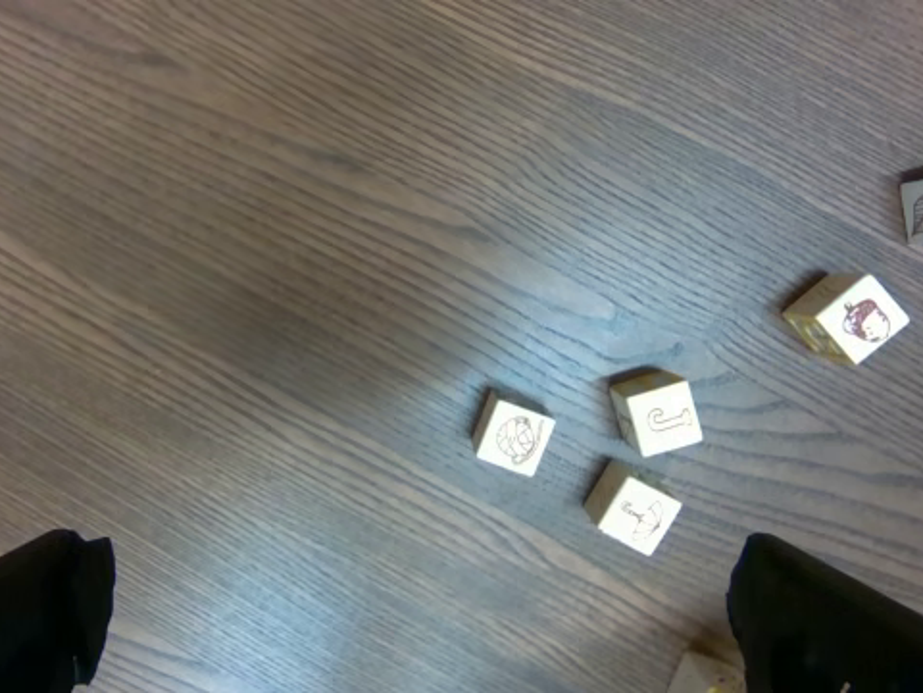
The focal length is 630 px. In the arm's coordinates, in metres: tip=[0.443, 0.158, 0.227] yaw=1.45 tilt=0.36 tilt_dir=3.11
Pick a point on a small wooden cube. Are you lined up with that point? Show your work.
Small wooden cube: pixel (512, 434)
Going straight down, the gripper lands at: (411, 370)
Error right in the picture ≈ 0.048 m
Error up in the picture ≈ -0.025 m
Picture right, in the arm's axes = (cos(yaw), sin(yaw)) = (cos(1.45), sin(1.45)) = (0.121, 0.993)
Picture up, in the arm's axes = (-sin(yaw), cos(yaw)) = (-0.993, 0.121)
Move = error right × picture right + error up × picture up = 0.048 × (0.121, 0.993) + (-0.025) × (-0.993, 0.121) = (0.031, 0.045) m
Goal = tip + move = (0.443, 0.158) + (0.031, 0.045) = (0.474, 0.203) m
Length of the move = √(0.031² + 0.045²) = 0.055 m
Lined up (within 0.02 m)? 0.055 ≥ 0.02, so no
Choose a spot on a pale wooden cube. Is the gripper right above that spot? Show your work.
Pale wooden cube: pixel (631, 509)
Going straight down, the gripper lands at: (411, 370)
Error right in the picture ≈ 0.106 m
Error up in the picture ≈ -0.061 m
Picture right, in the arm's axes = (cos(yaw), sin(yaw)) = (cos(1.45), sin(1.45)) = (0.121, 0.993)
Picture up, in the arm's axes = (-sin(yaw), cos(yaw)) = (-0.993, 0.121)
Move = error right × picture right + error up × picture up = 0.106 × (0.121, 0.993) + (-0.061) × (-0.993, 0.121) = (0.073, 0.098) m
Goal = tip + move = (0.443, 0.158) + (0.073, 0.098) = (0.516, 0.256) m
Length of the move = √(0.073² + 0.098²) = 0.122 m
Lined up (within 0.02 m)? 0.122 ≥ 0.02, so no
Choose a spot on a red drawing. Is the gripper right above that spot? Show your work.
Red drawing: pixel (866, 324)
Going straight down, the gripper lands at: (411, 370)
Error right in the picture ≈ 0.206 m
Error up in the picture ≈ 0.029 m
Picture right, in the arm's axes = (cos(yaw), sin(yaw)) = (cos(1.45), sin(1.45)) = (0.121, 0.993)
Picture up, in the arm's axes = (-sin(yaw), cos(yaw)) = (-0.993, 0.121)
Move = error right × picture right + error up × picture up = 0.206 × (0.121, 0.993) + 0.029 × (-0.993, 0.121) = (-0.004, 0.208) m
Goal = tip + move = (0.443, 0.158) + (-0.004, 0.208) = (0.439, 0.366) m
Length of the move = √((-0.004)² + 0.208²) = 0.208 m
Lined up (within 0.02 m)? 0.208 ≥ 0.02, so no
